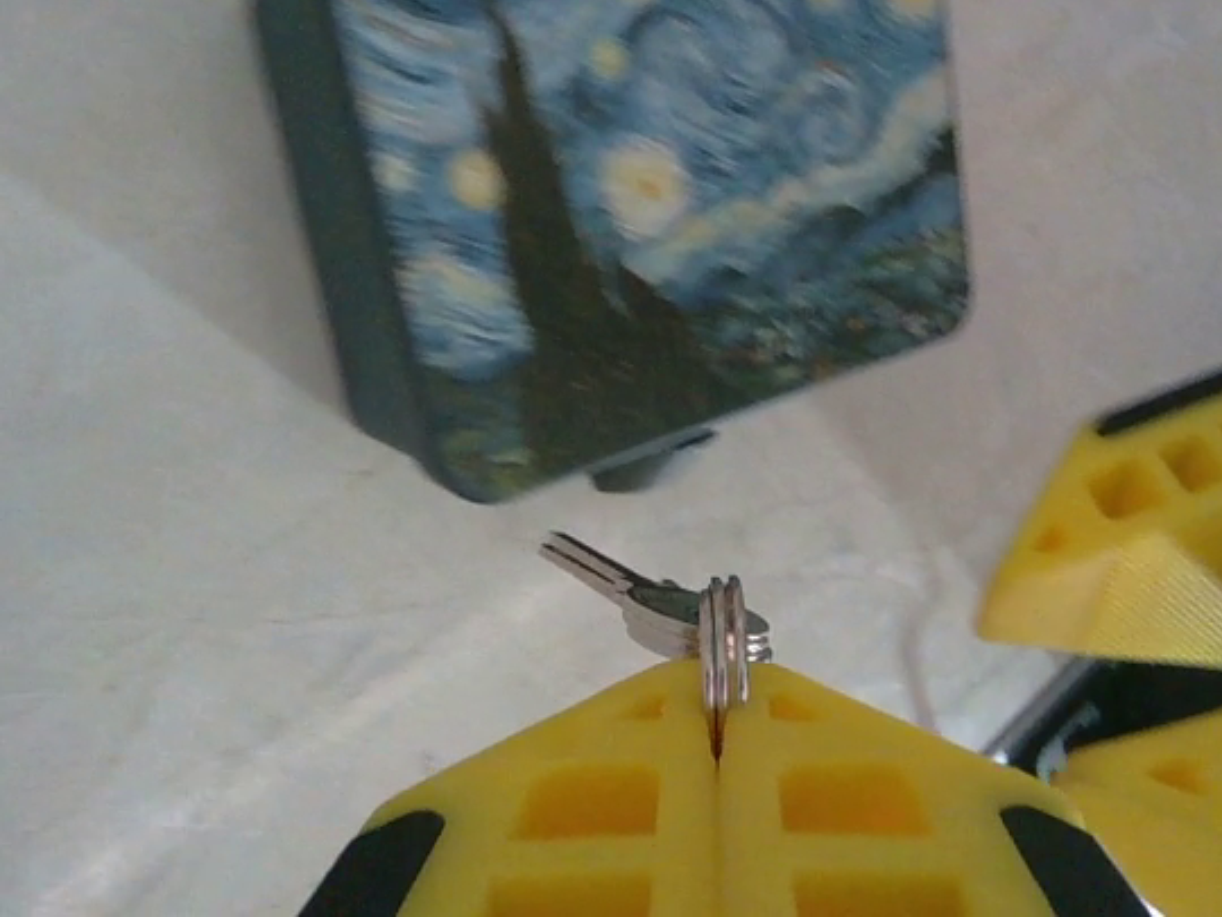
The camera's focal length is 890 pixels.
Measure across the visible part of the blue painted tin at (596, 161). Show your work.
True size: about 18.2 cm
Endpoints: (293, 186), (956, 132)
Size in pixels = sqrt((956 - 293)^2 + (186 - 132)^2) = 665 px
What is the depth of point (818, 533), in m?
0.349
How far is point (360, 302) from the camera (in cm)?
19.5
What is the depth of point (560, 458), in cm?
19.5
